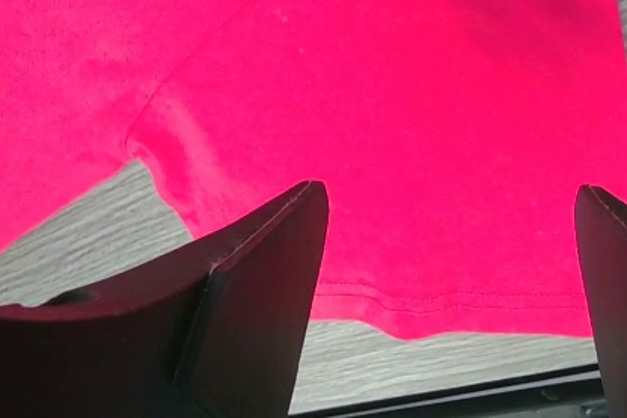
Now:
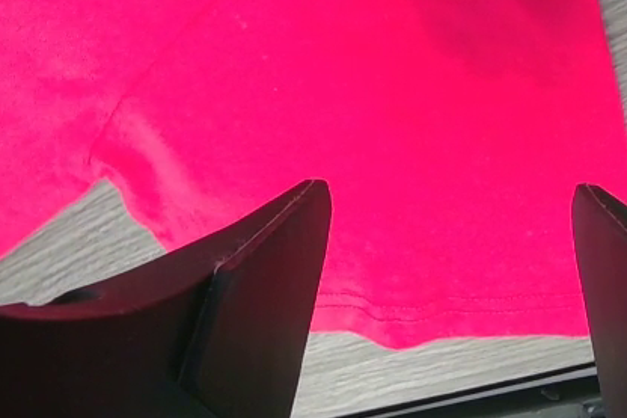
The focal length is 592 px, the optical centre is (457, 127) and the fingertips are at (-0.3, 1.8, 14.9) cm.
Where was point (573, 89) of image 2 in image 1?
[590, 97]
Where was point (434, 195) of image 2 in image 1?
[451, 191]
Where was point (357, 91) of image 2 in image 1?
[386, 87]
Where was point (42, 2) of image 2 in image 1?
out of view
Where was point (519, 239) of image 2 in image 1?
[529, 238]
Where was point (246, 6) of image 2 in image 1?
[288, 2]
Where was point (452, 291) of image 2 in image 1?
[462, 286]
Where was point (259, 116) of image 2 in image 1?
[291, 107]
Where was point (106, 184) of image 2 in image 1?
[137, 165]
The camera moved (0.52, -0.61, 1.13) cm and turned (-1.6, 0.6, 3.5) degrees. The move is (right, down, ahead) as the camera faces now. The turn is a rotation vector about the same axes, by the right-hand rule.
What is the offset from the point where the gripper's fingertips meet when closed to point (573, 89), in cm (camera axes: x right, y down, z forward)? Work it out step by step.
Match in image 1: (590, 97)
Lens distortion: small
With the camera's turn undone = (590, 97) rotated by (1.6, -0.6, -3.5) degrees = (581, 73)
Shift in y = 73 - 89 = -16 px
Pixels from centre = 73 - 127 = -54 px
Depth = (focal length * move down - pixels from centre * move ahead) / shift = (592 * (-0.61) - (-54) * 1.13) / (-16) = (-361.12 - (-61.02)) / (-16) = -300.1 / (-16) = 18.8 cm
Right of the camera = (x - centre x) * depth / focal length = (573 - 457) * 18.8 / 592 = 3.7 cm
Down from the camera = (y - centre y) * depth / focal length = (89 - 127) * 18.8 / 592 = -1.2 cm
Offset = (right, down, depth) - fingertips = (3.7, -1.2, 18.8) - (-0.3, 1.8, 14.9) = (4.0, -3.0, 3.9) cm
Between the fingers? no
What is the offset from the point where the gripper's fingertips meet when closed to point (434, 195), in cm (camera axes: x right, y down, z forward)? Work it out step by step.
Match in image 1: (451, 191)
Lens distortion: small
With the camera's turn undone = (451, 191) rotated by (1.6, -0.6, -3.5) degrees = (448, 175)
Shift in y = 175 - 195 = -20 px
Pixels from centre = 175 - 127 = 48 px
Depth = (focal length * move down - pixels from centre * move ahead) / shift = (592 * (-0.61) - 48 * 1.13) / (-20) = (-361.12 - 54.24) / (-20) = -415.36 / (-20) = 20.8 cm
Right of the camera = (x - centre x) * depth / focal length = (434 - 457) * 20.8 / 592 = -0.8 cm
Down from the camera = (y - centre y) * depth / focal length = (195 - 127) * 20.8 / 592 = 2.4 cm
Offset = (right, down, depth) - fingertips = (-0.8, 2.4, 20.8) - (-0.3, 1.8, 14.9) = (-0.5, 0.6, 5.9) cm
Between the fingers? no
